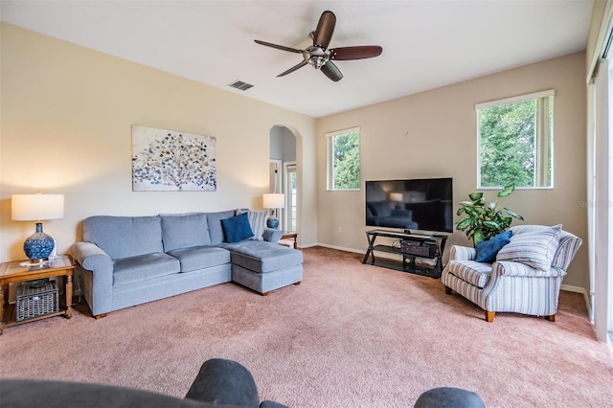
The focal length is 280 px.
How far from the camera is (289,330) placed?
2.41 metres

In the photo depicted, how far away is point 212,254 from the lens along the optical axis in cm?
343

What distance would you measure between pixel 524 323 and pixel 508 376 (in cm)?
100

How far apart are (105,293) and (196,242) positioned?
131 centimetres

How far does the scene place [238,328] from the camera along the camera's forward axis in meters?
2.44

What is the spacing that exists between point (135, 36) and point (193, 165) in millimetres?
1723

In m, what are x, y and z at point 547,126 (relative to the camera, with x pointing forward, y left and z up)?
(3.53, -3.09, 0.99)

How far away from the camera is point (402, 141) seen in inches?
191

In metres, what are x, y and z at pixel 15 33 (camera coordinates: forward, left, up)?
(2.82, 2.97, 1.75)

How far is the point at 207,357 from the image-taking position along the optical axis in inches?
78.8

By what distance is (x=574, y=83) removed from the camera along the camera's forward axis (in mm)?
3318

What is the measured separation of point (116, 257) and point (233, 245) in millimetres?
1338

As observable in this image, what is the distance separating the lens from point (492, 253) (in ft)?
10.0

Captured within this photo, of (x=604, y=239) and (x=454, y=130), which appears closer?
(x=604, y=239)

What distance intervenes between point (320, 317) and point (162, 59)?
3666mm

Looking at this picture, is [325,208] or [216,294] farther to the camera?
[325,208]

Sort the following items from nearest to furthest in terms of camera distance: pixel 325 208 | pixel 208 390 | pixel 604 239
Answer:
pixel 208 390, pixel 604 239, pixel 325 208

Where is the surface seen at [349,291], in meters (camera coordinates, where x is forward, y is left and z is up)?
(3.38, -0.52, -1.08)

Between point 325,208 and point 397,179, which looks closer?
point 397,179

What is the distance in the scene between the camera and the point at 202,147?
428cm

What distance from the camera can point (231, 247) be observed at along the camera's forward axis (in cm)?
371

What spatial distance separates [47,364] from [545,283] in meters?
4.09

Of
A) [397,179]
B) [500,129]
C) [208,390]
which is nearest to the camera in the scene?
[208,390]
